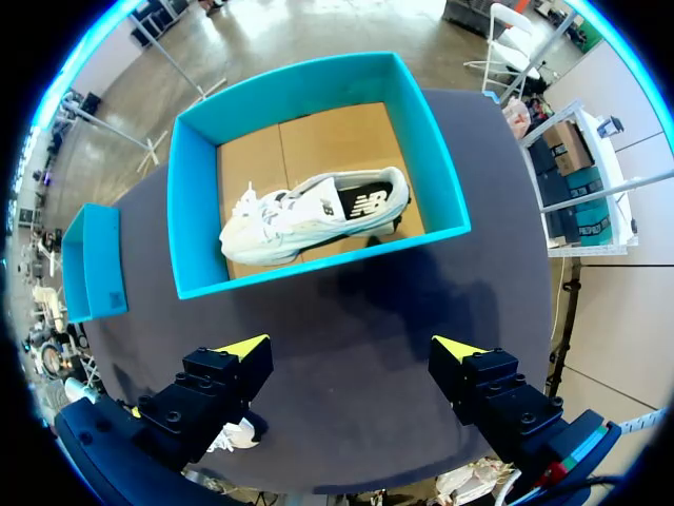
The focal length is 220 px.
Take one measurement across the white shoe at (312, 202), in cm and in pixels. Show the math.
Physical size ≈ 8.8 cm
Opposite edges: (309, 178), (318, 246)
Apparent size = √((318 - 309)² + (246 - 178)²) = 69 px
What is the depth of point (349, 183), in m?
0.30
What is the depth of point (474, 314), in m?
0.36
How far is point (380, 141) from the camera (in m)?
0.36
